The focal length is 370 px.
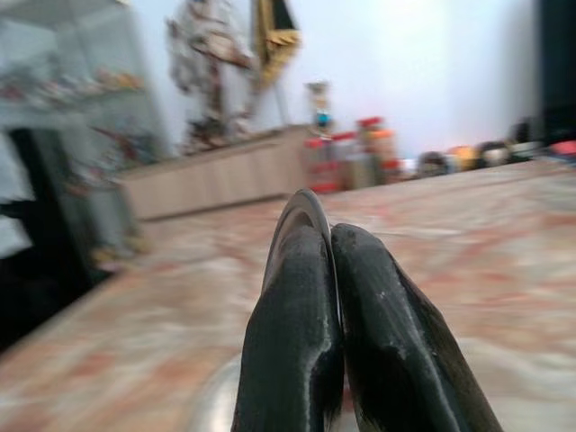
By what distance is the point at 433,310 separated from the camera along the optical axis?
65 mm

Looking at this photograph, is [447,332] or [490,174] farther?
[490,174]

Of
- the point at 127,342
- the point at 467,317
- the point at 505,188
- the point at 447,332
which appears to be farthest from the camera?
the point at 505,188

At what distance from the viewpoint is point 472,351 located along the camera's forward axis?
0.301m

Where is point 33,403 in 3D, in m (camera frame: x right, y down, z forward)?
(-0.257, 0.198, 0.369)

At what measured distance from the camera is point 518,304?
0.346 m

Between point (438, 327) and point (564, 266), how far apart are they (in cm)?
42.7

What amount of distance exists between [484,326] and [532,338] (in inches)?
1.47

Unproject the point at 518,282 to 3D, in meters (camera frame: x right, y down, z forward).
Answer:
(0.247, 0.077, 0.380)

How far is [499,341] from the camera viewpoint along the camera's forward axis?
304 mm

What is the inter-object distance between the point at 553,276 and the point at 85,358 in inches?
21.06

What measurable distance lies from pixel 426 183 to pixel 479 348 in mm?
643

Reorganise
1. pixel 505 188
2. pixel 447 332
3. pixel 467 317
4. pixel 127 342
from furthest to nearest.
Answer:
pixel 505 188 > pixel 127 342 > pixel 467 317 > pixel 447 332

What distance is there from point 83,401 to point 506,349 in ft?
1.284

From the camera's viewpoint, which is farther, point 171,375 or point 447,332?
point 171,375

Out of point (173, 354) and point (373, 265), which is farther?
point (173, 354)

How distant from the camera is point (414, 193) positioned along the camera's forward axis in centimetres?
85.0

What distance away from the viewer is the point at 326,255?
0.259 feet

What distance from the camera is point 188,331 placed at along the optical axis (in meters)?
0.437

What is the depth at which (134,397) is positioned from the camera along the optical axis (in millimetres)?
343

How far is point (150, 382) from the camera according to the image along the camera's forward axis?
358 millimetres

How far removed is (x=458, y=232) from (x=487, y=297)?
17.7 cm

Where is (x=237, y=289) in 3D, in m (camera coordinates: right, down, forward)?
(-0.070, 0.113, 0.514)
